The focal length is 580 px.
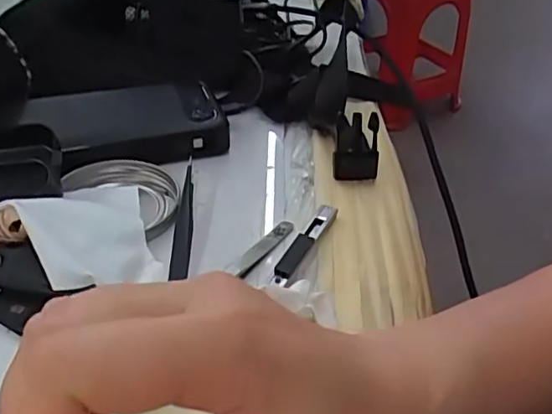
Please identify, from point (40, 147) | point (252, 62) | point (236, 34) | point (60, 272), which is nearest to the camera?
point (60, 272)

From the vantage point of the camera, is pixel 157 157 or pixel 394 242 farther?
pixel 157 157

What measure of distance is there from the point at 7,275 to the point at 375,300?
7.60 inches

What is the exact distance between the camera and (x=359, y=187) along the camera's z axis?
38.7 centimetres

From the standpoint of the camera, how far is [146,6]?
0.517 metres

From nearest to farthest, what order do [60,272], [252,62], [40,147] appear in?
[60,272] < [40,147] < [252,62]

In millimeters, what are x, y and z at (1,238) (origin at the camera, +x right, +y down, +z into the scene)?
(-145, 18, 308)

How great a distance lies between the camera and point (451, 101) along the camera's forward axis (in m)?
2.239

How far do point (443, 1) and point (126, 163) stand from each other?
1.864 metres

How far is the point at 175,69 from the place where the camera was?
0.515m

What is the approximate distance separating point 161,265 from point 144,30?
26.4 cm

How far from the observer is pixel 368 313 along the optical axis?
0.301 metres

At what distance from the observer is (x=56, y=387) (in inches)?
4.76

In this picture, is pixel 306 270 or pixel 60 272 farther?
pixel 306 270

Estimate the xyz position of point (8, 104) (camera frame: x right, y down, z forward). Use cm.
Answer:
(-19.1, -7.1, 43.0)

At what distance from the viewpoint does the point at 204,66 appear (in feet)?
1.670

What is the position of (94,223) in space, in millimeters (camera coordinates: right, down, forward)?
(-104, 11, 335)

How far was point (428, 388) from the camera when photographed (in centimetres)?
18.9

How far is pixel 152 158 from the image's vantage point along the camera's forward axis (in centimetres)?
40.9

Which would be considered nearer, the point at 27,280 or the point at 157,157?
the point at 27,280

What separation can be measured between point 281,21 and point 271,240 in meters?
0.282

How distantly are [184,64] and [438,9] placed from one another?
1755 millimetres

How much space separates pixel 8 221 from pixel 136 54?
0.246 meters
